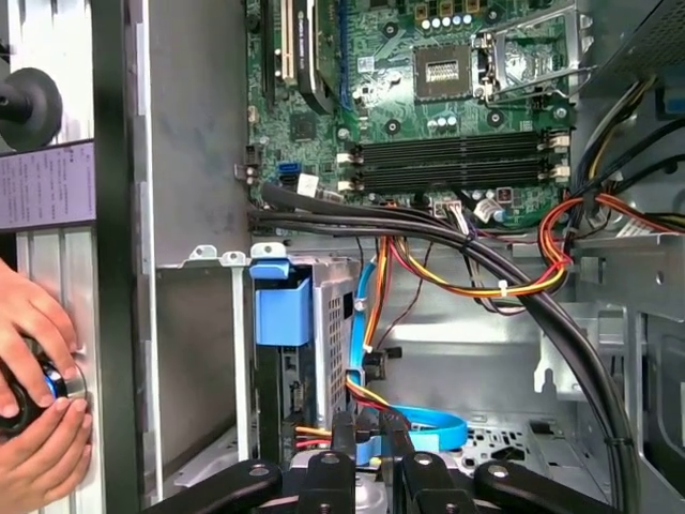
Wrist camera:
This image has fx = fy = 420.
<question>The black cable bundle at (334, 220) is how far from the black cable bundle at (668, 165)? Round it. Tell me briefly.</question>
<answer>Best guess: 23 centimetres.</answer>
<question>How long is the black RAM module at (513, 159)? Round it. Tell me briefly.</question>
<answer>14 centimetres, roughly.</answer>
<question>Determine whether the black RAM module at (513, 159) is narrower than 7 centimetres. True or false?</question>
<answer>true</answer>
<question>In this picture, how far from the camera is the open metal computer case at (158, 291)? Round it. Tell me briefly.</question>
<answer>Roughly 24 centimetres from the viewpoint.</answer>
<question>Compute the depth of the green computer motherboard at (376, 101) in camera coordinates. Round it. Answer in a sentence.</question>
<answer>The depth is 33 centimetres.</answer>
